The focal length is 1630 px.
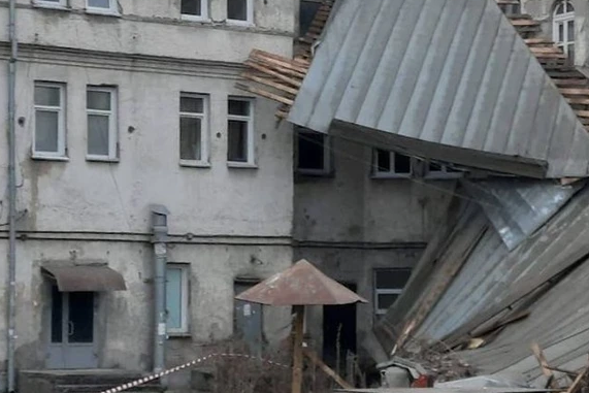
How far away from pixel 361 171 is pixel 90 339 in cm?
750

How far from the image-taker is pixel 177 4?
33.1 metres

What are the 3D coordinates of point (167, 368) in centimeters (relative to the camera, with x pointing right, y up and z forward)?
(-253, -344, 3233)

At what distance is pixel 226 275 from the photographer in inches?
1318

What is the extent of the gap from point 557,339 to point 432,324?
15.0ft

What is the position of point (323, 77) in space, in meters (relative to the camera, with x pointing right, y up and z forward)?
(0.57, 2.34, 32.10)

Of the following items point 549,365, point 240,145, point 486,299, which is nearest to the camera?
point 549,365

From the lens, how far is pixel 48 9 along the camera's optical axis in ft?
103

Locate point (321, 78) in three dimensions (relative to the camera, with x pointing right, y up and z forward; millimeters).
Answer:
(527, 2315, 32064)

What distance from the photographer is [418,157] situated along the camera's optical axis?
31450 mm

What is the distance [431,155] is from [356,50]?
2891 mm

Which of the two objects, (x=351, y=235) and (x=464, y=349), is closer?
(x=464, y=349)

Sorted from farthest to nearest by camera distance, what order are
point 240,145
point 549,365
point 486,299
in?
1. point 240,145
2. point 486,299
3. point 549,365

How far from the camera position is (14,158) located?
101 feet

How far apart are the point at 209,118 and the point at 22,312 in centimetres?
570

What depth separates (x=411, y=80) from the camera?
31760 millimetres

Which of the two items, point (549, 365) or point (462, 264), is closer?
point (549, 365)

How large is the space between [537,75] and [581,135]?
1857 mm

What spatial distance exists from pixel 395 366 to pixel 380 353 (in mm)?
3783

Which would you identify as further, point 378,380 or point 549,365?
point 378,380

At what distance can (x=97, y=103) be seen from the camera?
32.3 metres

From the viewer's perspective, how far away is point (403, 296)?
31832 mm

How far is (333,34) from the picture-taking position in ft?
108
